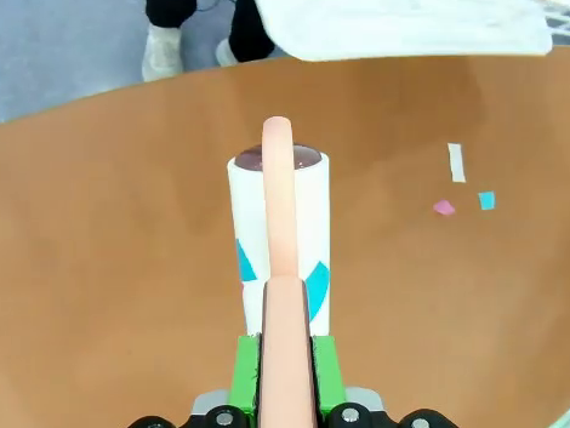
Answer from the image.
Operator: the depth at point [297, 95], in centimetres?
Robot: 47.3 centimetres.
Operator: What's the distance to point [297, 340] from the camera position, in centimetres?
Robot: 12.7 centimetres.
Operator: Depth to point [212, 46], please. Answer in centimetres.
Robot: 126.1 centimetres.
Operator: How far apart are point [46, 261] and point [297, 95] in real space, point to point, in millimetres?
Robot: 311 millimetres.
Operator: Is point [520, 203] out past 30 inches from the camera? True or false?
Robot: False.
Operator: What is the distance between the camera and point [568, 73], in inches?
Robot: 25.6 inches.
